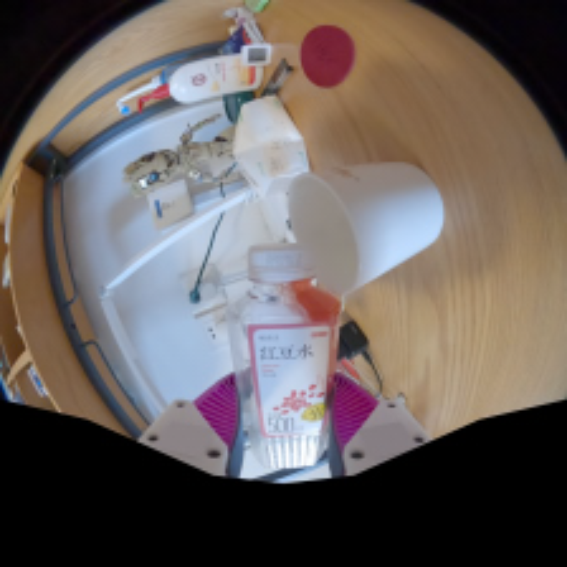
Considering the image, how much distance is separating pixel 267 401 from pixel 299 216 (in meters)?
0.110

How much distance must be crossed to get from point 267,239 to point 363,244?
0.385 metres

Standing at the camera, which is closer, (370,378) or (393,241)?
(393,241)

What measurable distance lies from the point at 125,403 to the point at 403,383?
1.713 feet

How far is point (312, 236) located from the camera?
0.429 feet

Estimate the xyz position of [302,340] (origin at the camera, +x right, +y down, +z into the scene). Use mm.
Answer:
(8, 27, 100)

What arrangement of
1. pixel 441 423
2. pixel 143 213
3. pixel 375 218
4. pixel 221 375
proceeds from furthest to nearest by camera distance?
1. pixel 221 375
2. pixel 143 213
3. pixel 441 423
4. pixel 375 218

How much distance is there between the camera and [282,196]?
32.4cm

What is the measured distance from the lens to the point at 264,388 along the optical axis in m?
0.105

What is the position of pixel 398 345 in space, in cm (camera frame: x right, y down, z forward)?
(13.5, 7.4, 22.9)

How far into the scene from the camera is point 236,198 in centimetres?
37.5

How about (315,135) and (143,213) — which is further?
(143,213)

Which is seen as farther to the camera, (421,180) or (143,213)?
(143,213)

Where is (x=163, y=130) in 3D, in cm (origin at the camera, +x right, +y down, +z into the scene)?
(-29.3, -36.9, 37.5)

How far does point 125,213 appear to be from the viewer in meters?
0.376

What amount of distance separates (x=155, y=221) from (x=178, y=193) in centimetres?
6.8

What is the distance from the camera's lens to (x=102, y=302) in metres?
0.302

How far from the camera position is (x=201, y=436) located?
7.1 cm

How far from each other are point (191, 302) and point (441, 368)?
0.440 meters

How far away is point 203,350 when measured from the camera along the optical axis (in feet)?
1.467

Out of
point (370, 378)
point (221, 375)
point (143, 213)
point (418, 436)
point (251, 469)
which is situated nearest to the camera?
point (418, 436)

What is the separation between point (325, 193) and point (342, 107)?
5.23 inches

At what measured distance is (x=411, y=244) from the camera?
113 millimetres
